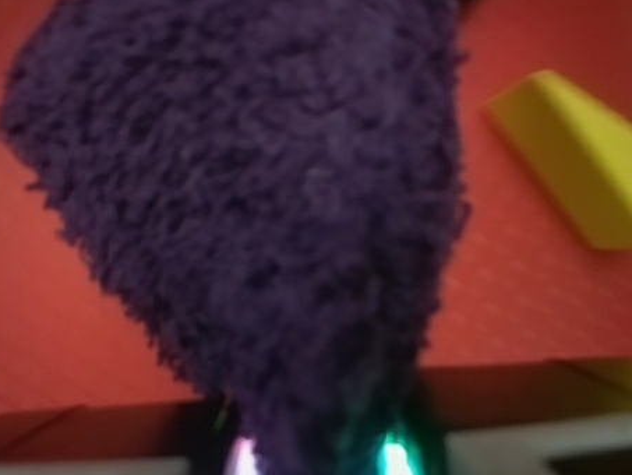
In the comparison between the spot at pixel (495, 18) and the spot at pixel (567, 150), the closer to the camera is the spot at pixel (567, 150).
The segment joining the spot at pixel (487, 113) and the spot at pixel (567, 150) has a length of 1 inch.
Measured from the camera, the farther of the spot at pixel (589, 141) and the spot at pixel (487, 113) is the spot at pixel (487, 113).
